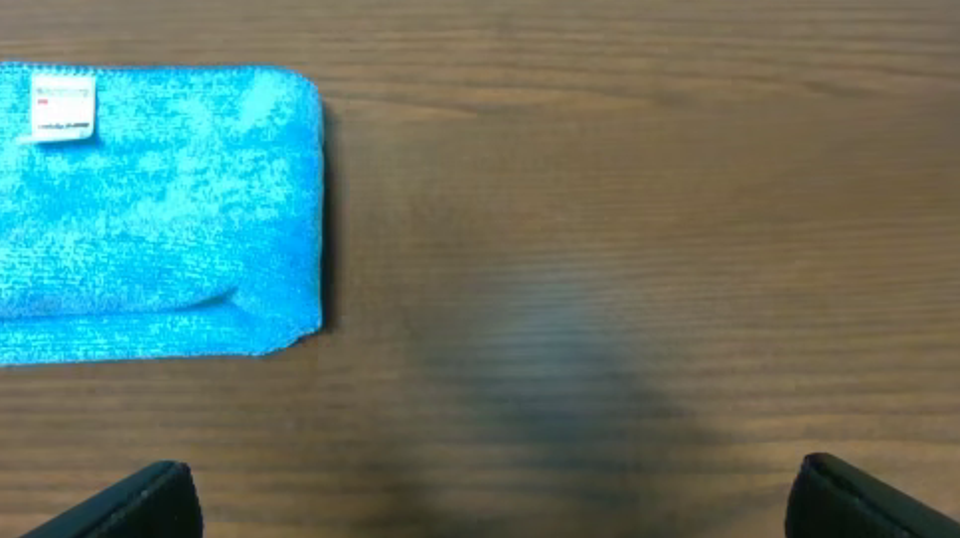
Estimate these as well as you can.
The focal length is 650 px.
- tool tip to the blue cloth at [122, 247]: 17.0 cm
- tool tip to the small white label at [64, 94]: 24.1 cm
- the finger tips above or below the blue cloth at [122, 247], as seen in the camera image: below
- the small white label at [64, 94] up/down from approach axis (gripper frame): 2.1 cm up
